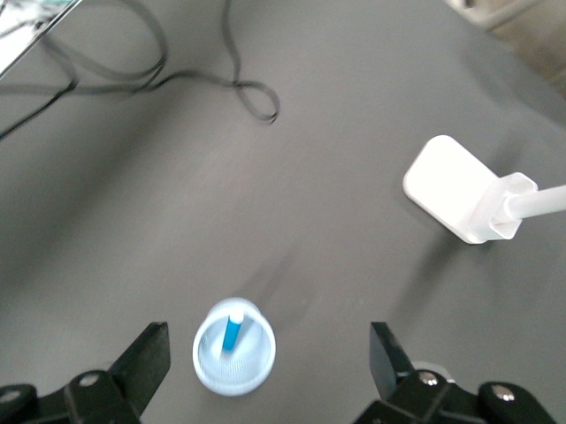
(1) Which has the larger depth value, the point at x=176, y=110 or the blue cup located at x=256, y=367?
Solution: The point at x=176, y=110.
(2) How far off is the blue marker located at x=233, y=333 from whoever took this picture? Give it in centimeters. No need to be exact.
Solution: 39 centimeters.
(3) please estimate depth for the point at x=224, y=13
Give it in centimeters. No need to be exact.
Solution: 52 centimeters.
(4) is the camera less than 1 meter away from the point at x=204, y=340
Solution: Yes.
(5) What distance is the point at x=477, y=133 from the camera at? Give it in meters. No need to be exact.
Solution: 0.57 meters.
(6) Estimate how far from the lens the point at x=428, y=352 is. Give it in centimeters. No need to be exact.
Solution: 52 centimeters.
